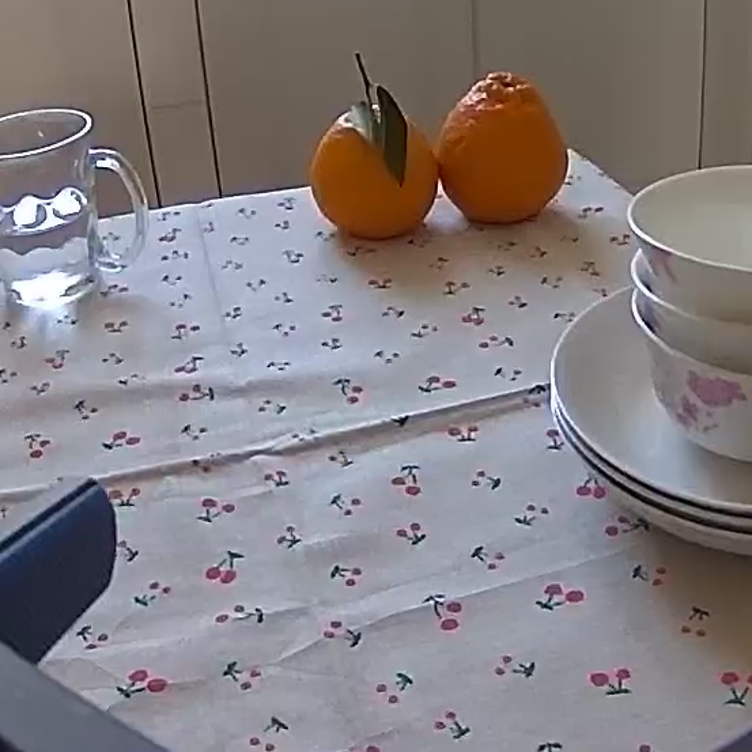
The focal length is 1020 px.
Input: Pushing it toward the image centre, which direction does the orange at (506, 154) go: left or right?
Output: Left.
Input: Is the orange at (506, 154) most distant from the left or right edge of the photo?
Output: Left.
